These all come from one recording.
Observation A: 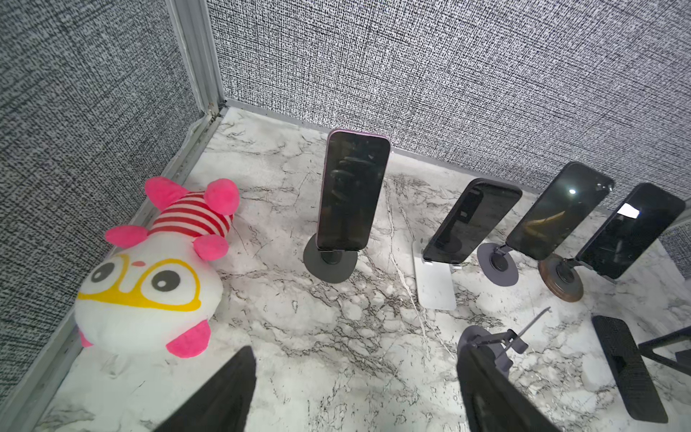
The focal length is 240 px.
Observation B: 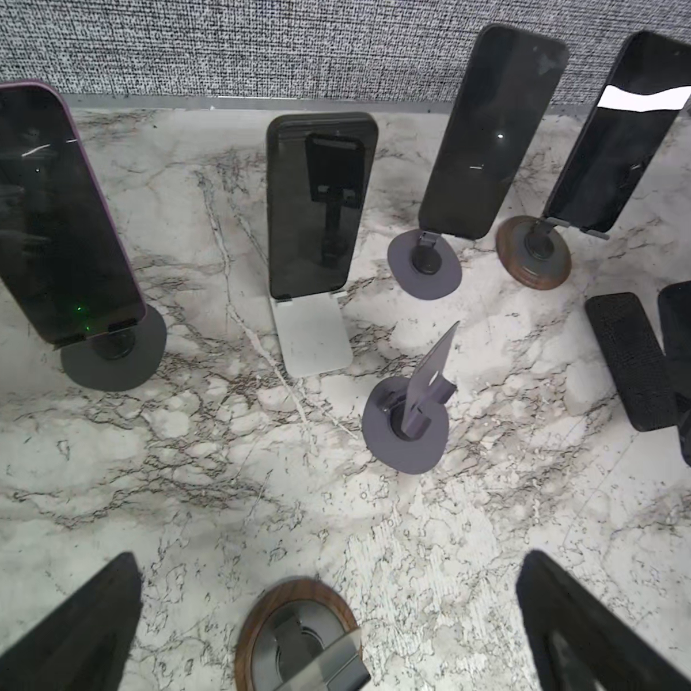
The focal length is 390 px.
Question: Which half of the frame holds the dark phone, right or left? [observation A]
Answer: right

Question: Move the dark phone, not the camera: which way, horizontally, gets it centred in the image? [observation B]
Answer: left

